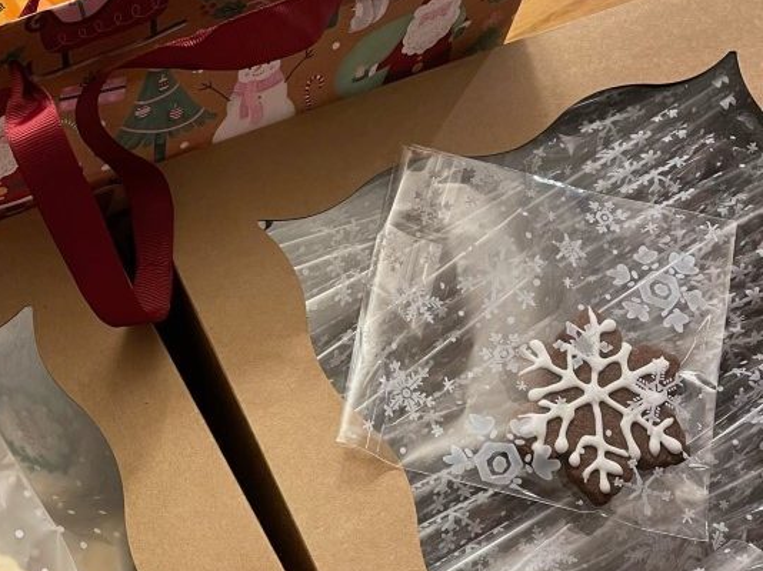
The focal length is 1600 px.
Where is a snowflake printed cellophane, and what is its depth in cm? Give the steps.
Pixel: (520, 299)
Endpoints: (363, 310), (720, 344)
Apparent span = sqrt((720 - 363)^2 + (344 - 310)^2) = 359 px
True span: about 11.2 cm
Distance from the camera = focal length * true span / apparent span = 1600 * 11.2 / 359 = 49.9 cm
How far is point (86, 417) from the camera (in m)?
0.472
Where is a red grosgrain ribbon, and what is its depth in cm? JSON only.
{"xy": [132, 167], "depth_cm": 47.1}
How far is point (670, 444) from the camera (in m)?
0.483
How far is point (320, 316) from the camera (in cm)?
48.8
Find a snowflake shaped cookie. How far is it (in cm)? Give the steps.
Pixel: (600, 406)
Endpoints: (559, 339), (639, 468)
Apparent span = sqrt((639 - 559)^2 + (468 - 339)^2) = 152 px
True span: about 4.6 cm
Distance from the camera = focal length * true span / apparent span = 1600 * 4.6 / 152 = 48.4 cm
